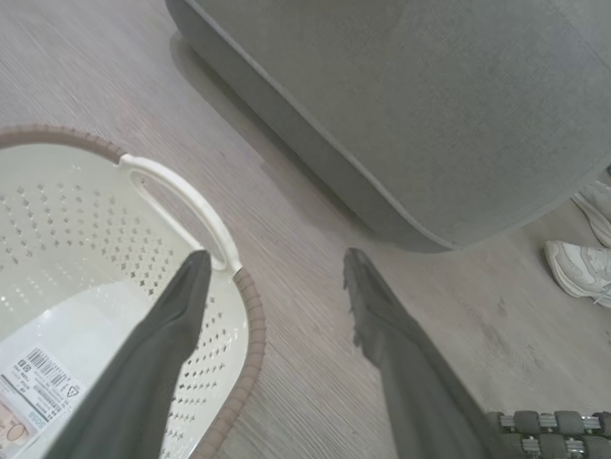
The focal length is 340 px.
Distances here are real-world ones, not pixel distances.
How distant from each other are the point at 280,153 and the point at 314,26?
0.691ft

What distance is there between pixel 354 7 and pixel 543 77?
183 mm

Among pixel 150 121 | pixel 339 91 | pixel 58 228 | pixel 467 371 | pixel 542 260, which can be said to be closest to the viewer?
pixel 58 228

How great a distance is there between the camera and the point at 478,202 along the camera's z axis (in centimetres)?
36.9

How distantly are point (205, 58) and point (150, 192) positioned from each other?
31.4 cm

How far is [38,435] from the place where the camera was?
0.246 metres

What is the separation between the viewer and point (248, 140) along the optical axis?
510 millimetres

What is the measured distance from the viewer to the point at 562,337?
2.238 feet

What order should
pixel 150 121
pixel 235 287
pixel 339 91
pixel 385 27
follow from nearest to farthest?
1. pixel 235 287
2. pixel 385 27
3. pixel 339 91
4. pixel 150 121

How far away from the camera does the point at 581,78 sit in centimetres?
28.4

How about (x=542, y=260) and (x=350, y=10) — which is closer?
(x=350, y=10)

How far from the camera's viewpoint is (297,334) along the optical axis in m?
0.408

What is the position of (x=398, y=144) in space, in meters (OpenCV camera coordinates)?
(0.102, -0.094, 0.372)

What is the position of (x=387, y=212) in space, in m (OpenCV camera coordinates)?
(0.103, -0.022, 0.433)

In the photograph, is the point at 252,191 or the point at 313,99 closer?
the point at 313,99

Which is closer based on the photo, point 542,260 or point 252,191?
point 252,191

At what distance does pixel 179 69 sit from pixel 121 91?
10.7cm

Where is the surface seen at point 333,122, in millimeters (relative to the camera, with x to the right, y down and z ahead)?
(33, -128, 397)

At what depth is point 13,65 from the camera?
0.378m

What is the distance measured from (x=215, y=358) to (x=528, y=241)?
800mm

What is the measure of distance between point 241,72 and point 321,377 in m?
0.400

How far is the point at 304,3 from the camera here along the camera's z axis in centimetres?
33.7

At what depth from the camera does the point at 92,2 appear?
1.587 feet
